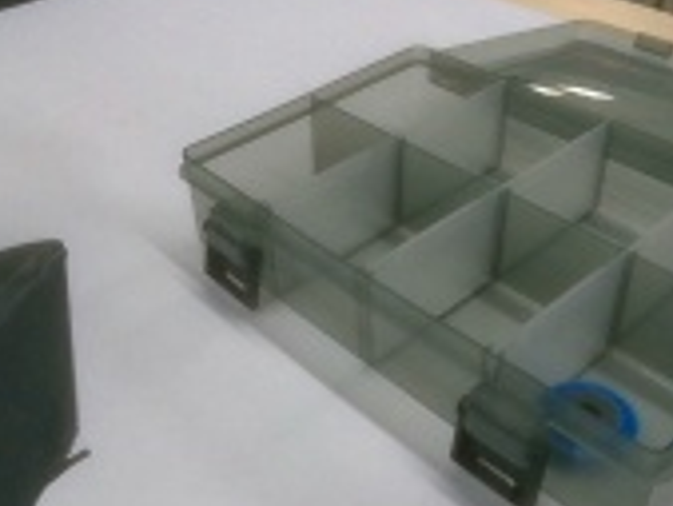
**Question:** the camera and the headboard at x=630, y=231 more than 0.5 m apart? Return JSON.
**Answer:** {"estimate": null}

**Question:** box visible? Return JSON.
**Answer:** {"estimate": true}

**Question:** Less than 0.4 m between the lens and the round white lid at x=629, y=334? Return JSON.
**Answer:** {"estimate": null}

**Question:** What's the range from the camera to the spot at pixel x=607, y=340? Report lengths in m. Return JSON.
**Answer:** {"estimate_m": 0.282}

